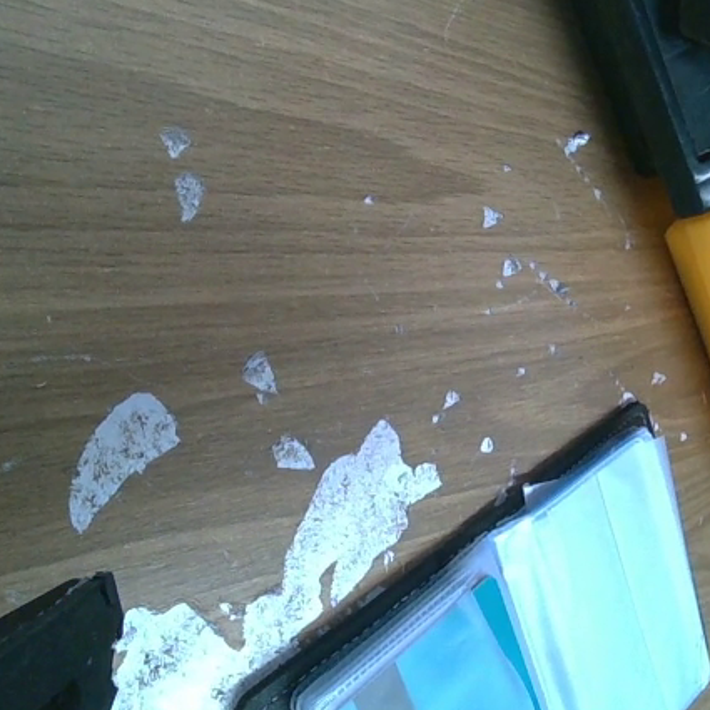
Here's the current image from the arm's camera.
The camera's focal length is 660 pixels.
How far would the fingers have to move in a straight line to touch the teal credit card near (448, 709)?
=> approximately 7.4 centimeters
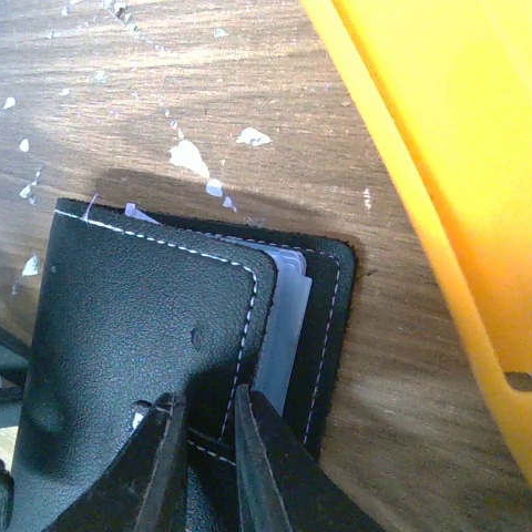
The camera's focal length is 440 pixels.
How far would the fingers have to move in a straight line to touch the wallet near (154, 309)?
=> approximately 2.7 centimeters
